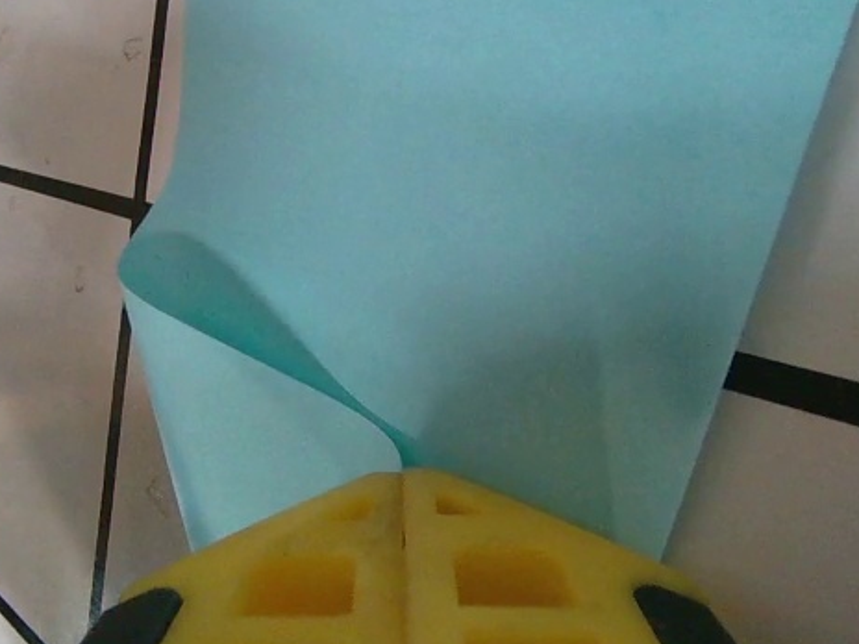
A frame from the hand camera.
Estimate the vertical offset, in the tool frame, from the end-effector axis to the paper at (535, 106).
0.048 m up
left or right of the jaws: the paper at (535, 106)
right
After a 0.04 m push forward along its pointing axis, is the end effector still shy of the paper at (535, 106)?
no
